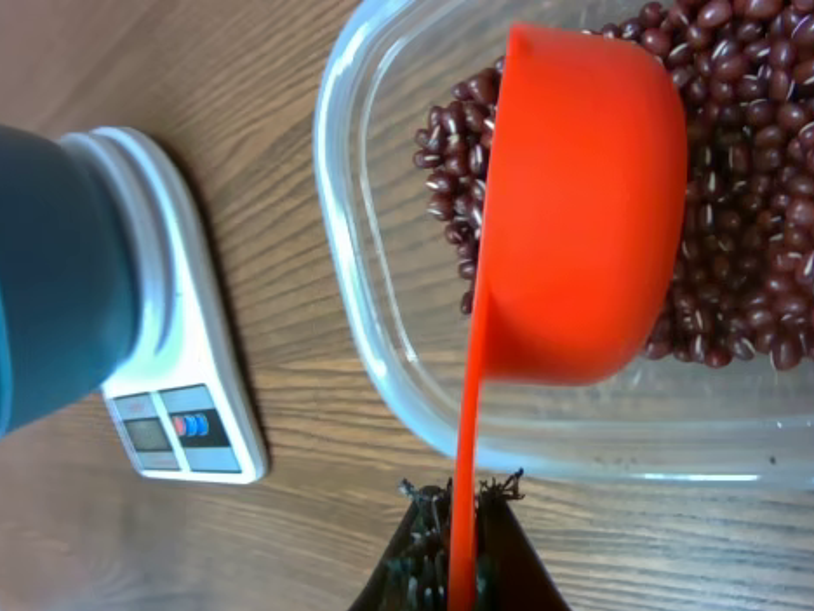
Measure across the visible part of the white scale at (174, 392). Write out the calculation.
Actual span ≈ 21.4 cm
Edge pixels: (101, 129), (200, 481)
Apparent span = √((200 − 101)² + (481 − 129)²) = 366 px
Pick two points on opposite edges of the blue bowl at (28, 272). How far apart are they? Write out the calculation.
Actual span ≈ 14.0 cm
Edge pixels: (30, 134), (30, 422)
Apparent span = 422 − 134 = 288 px
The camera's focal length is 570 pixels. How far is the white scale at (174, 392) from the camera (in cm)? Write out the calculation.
Distance = focal length × actual span ÷ apparent span = 570 × 21.4 ÷ 366 = 33.3 cm
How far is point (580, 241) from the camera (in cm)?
9.5
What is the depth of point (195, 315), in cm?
30.2
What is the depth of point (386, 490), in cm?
26.9
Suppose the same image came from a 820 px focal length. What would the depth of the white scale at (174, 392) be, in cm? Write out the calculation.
Distance = focal length × actual span ÷ apparent span = 820 × 21.4 ÷ 366 = 47.9 cm
